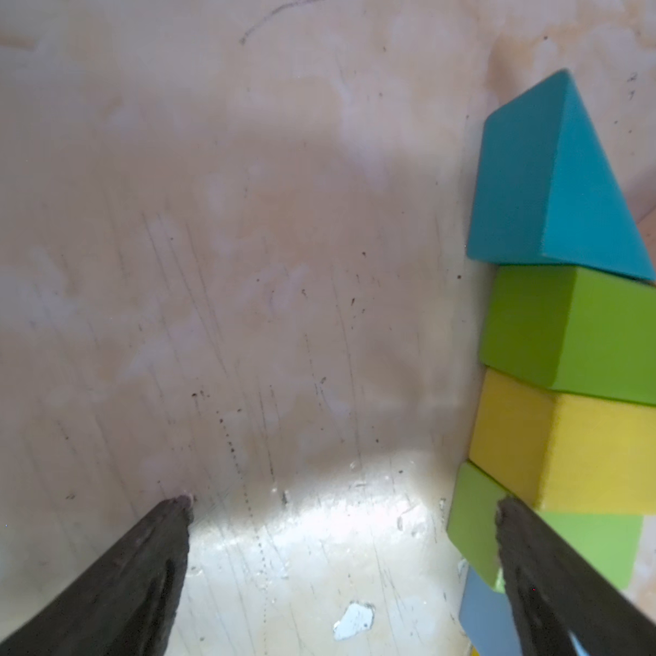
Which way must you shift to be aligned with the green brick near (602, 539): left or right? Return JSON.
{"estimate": "right"}
